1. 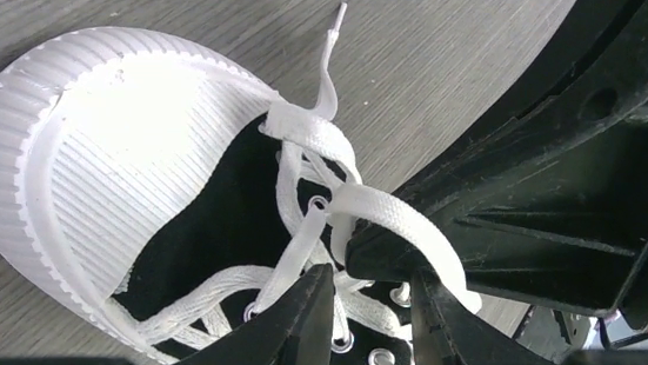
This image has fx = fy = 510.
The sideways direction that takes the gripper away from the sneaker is right.
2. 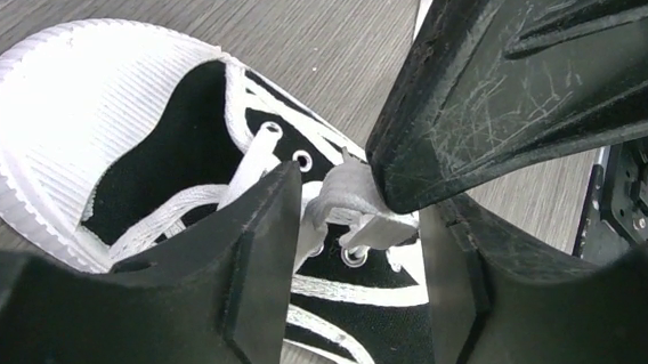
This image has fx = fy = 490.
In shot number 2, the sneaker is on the left.
